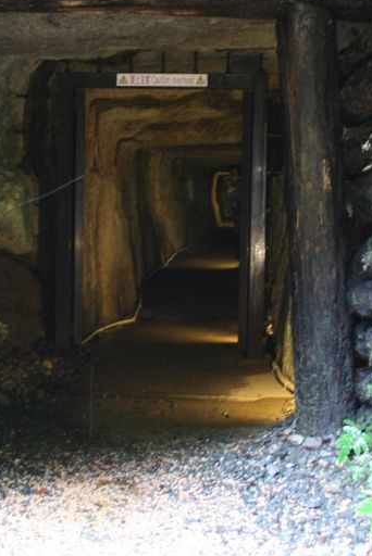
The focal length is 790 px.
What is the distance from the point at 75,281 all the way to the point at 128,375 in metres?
1.06

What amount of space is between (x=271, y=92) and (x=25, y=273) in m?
3.26

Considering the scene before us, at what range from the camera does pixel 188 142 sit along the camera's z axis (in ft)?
40.8

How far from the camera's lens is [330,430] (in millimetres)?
4362

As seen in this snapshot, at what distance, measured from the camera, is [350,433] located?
4.08 meters

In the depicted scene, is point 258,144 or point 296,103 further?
point 258,144

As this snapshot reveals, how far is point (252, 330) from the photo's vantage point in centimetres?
832

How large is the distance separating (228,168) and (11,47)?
601 inches

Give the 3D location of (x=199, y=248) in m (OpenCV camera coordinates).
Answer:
(0.35, -0.79, 20.50)

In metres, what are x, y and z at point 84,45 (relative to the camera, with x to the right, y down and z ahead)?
(-0.76, -1.76, 5.76)

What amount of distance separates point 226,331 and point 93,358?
2669 mm

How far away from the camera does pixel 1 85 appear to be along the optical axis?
6.87 meters

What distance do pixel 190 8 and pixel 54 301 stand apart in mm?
4091

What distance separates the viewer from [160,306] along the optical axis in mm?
11872

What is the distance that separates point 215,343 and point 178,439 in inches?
154

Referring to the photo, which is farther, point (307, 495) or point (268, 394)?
point (268, 394)

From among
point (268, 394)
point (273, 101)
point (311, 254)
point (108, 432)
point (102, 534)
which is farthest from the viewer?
point (273, 101)

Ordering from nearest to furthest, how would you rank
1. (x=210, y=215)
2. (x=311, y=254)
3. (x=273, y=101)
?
(x=311, y=254) < (x=273, y=101) < (x=210, y=215)

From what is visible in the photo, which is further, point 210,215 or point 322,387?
point 210,215

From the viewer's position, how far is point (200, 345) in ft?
29.8

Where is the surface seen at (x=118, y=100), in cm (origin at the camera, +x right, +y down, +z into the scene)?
(-77, -202, 875)

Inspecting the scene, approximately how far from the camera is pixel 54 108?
748cm

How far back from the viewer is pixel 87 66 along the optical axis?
23.9 ft
